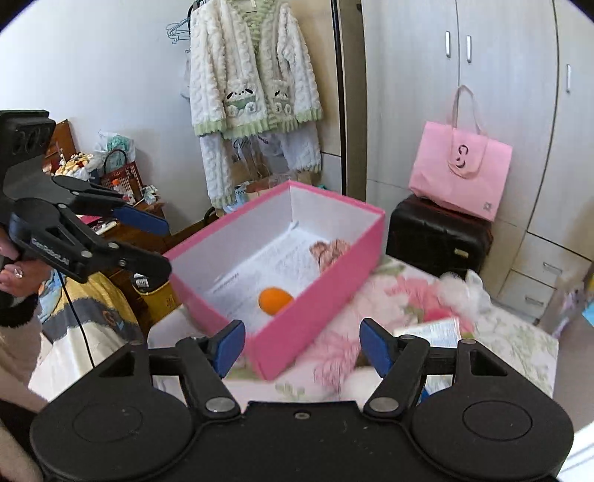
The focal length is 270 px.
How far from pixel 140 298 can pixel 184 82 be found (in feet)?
3.882

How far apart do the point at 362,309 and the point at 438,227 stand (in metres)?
0.558

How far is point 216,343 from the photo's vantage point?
9.8 cm

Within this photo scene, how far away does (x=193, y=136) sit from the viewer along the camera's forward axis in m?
1.436

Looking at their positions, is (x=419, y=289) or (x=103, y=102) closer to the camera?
(x=419, y=289)

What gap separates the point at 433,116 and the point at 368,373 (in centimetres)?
90.0

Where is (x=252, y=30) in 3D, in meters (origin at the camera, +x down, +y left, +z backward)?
(-0.892, 0.188, -0.774)

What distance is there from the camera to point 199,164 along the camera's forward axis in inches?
61.08

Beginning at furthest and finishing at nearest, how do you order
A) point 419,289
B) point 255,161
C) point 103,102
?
point 255,161, point 103,102, point 419,289

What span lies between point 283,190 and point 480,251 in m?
0.645

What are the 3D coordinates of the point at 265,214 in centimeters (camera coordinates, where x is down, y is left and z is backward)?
(-8.7, 6.5, -49.9)

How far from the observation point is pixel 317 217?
515 mm

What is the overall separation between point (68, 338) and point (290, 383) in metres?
0.796

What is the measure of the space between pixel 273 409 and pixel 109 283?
126.5 centimetres

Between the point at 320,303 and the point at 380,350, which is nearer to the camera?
the point at 380,350

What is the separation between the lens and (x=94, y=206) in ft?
0.655

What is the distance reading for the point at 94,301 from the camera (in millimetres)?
809

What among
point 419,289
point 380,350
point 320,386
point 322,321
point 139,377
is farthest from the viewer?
point 419,289

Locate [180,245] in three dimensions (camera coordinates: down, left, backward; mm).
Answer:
(-25, 176, -378)

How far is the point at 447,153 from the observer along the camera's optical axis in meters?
0.754

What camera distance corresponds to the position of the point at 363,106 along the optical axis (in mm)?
992

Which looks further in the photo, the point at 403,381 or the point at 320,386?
the point at 320,386

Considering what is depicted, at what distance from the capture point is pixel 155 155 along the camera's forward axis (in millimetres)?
1326
